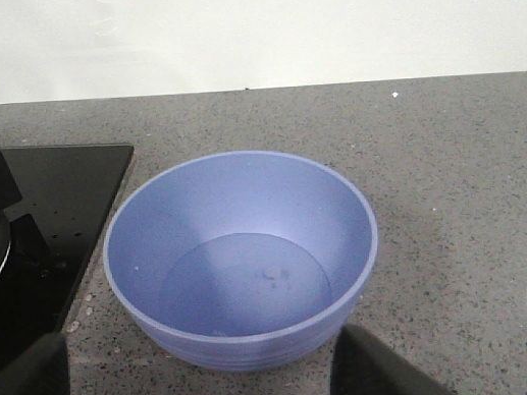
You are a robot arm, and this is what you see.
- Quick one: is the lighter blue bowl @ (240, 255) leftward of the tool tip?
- Nope.
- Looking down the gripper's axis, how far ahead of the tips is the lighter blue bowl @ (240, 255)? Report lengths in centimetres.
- Counting only the direction the gripper points, the lighter blue bowl @ (240, 255) is ahead of the jaw tips by 21.4 centimetres.
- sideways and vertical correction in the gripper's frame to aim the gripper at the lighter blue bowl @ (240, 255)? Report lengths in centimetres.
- The in-plane displacement from the gripper axis to the lighter blue bowl @ (240, 255) amounts to 2.7 centimetres right and 6.5 centimetres down.
